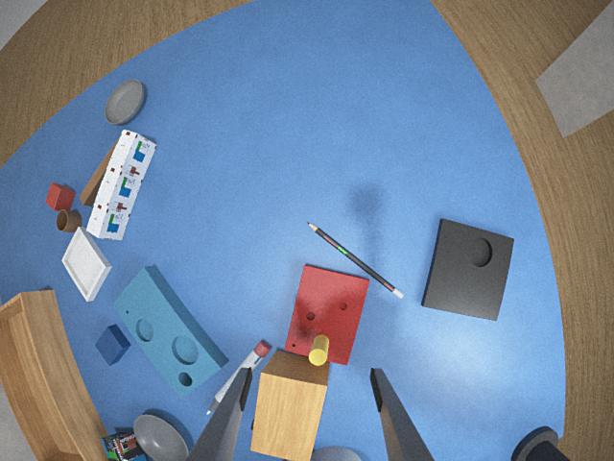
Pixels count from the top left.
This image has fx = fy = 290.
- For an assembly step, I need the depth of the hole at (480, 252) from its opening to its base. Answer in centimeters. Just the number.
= 0.9
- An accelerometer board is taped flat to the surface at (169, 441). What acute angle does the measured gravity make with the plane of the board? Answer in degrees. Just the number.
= 90
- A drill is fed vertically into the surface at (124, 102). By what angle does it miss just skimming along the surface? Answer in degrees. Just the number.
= 89
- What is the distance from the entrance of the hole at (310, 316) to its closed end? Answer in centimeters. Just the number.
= 0.5
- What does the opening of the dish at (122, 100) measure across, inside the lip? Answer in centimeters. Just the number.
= 8.3
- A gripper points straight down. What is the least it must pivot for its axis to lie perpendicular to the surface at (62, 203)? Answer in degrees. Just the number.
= 90
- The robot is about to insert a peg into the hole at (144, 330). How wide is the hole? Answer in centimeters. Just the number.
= 3.3
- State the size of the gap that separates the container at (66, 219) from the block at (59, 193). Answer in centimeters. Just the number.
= 1.2
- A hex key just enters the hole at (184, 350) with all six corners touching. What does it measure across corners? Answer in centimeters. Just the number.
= 4.0
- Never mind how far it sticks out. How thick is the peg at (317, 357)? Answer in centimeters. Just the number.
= 1.8
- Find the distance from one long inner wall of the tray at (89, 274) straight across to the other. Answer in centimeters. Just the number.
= 6.6
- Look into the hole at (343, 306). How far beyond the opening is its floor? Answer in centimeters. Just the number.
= 0.4
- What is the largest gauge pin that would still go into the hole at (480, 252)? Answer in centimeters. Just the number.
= 3.6
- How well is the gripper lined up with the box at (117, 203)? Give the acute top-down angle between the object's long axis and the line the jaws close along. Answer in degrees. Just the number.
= 69
